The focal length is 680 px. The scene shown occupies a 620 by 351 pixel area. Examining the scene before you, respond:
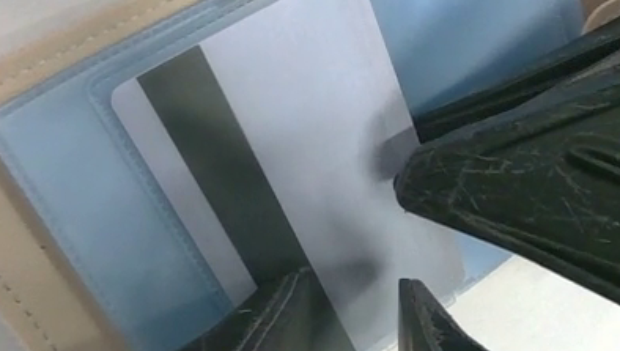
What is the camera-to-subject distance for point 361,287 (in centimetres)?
15.9

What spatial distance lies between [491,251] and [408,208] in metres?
0.050

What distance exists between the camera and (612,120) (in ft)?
0.414

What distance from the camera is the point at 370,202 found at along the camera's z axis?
15.4cm

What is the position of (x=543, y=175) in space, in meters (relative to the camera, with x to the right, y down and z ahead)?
(0.047, 0.000, 0.133)

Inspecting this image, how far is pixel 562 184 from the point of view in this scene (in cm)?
13.2

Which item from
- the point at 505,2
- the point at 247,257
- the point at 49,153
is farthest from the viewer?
the point at 505,2

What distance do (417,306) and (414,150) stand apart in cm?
3.9

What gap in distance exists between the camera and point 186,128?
5.18 inches

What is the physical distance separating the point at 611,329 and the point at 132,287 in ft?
0.588

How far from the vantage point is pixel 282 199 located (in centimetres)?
14.3

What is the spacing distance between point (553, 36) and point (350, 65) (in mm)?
62

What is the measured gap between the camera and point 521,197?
0.135 m

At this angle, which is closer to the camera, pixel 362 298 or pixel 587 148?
pixel 587 148

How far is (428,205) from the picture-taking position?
14.0 cm

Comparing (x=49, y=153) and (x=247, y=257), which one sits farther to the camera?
(x=247, y=257)

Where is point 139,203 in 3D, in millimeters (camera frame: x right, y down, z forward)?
(-32, 5, 131)

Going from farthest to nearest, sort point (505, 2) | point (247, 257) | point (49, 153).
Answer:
point (505, 2), point (247, 257), point (49, 153)

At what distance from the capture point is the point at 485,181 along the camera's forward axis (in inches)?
5.36

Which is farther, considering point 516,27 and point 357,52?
point 516,27

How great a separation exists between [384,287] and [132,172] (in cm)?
6.6

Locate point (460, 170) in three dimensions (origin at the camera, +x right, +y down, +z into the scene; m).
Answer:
(0.031, -0.001, 0.137)
